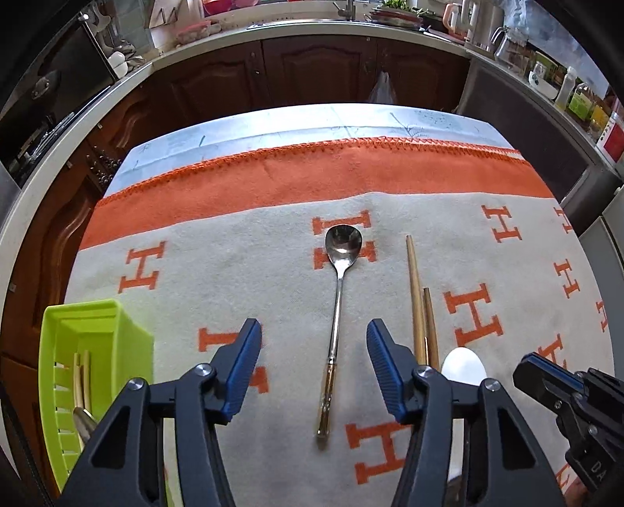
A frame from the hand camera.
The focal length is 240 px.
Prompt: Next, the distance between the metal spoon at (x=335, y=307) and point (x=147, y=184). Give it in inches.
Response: 9.9

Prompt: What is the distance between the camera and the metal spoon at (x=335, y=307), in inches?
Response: 6.0

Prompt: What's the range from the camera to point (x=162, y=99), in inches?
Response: 21.1

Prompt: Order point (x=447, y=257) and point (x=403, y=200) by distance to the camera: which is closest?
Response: point (x=447, y=257)

